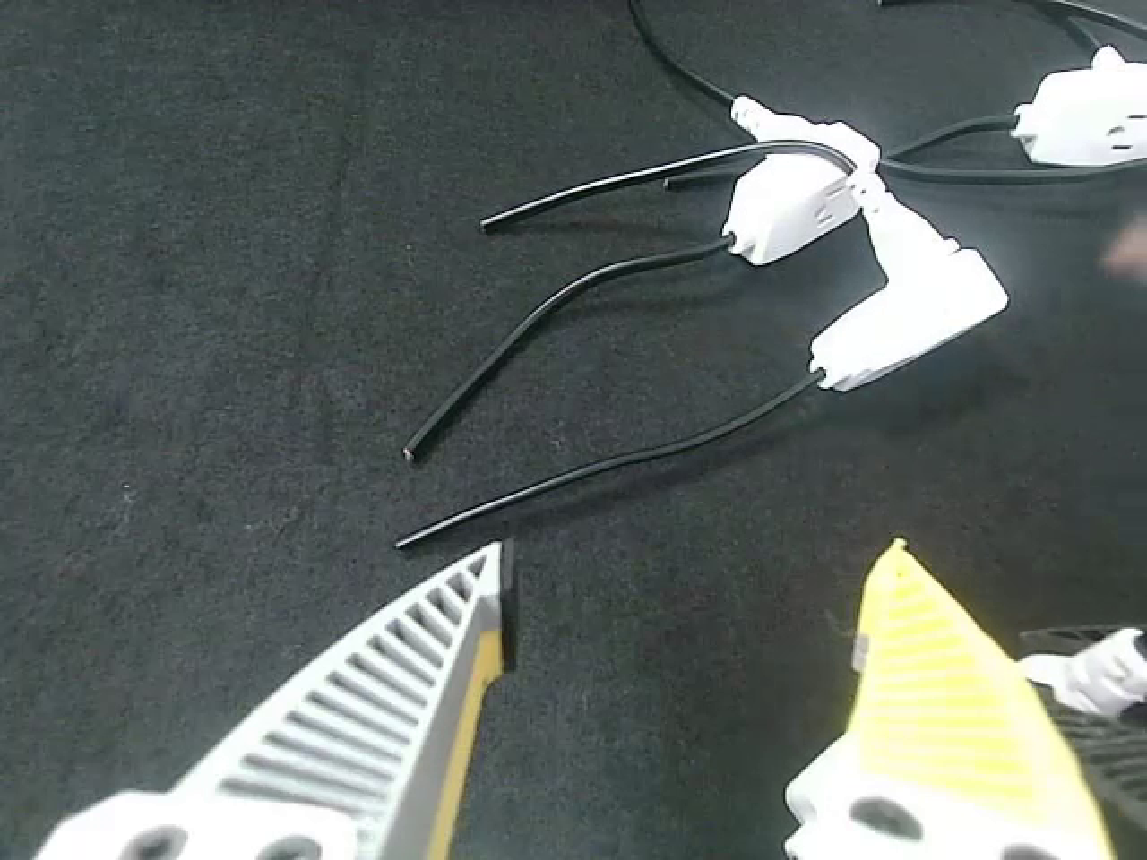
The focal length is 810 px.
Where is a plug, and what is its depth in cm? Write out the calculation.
Position in the image: (1085, 117)
Edge pixels: (1078, 70), (1078, 165)
Size in the image = 165 − 70 = 95 px
Real size ≈ 3.2 cm
Depth = focal length × real size / size in the image = 810 × 3.2 / 95 = 27.3 cm
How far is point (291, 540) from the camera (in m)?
0.22
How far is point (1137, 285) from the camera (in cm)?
26.8
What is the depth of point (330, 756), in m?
0.08
